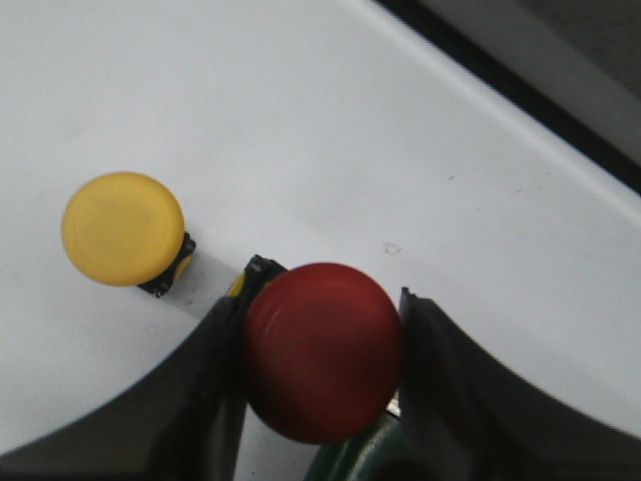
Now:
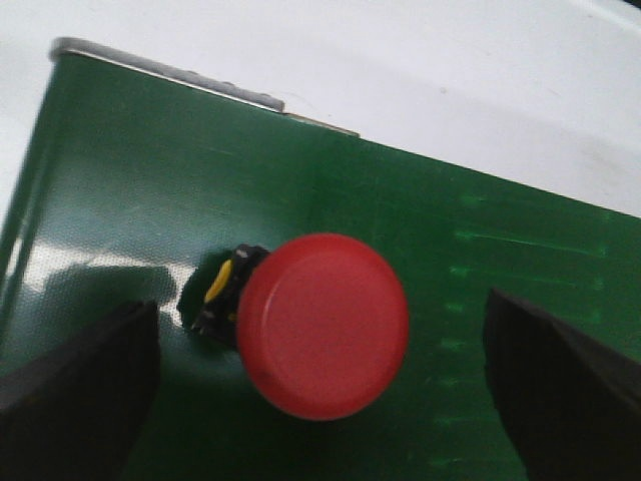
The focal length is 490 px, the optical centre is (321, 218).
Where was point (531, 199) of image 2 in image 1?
out of view
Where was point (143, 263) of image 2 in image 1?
out of view
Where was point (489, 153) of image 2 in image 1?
out of view
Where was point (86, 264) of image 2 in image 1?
out of view
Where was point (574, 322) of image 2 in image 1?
out of view
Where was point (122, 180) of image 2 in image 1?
out of view
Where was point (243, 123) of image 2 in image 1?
out of view
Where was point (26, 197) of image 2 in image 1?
out of view
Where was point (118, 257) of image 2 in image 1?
out of view
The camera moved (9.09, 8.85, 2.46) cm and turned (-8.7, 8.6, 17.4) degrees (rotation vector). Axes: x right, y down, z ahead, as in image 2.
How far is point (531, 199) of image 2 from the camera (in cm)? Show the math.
Same point in image 1: out of view, so can't triangulate
Depth by eye ≈ 21.7 cm
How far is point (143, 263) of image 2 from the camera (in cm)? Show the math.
Same point in image 1: out of view, so can't triangulate
Depth by eye ≈ 16.3 cm
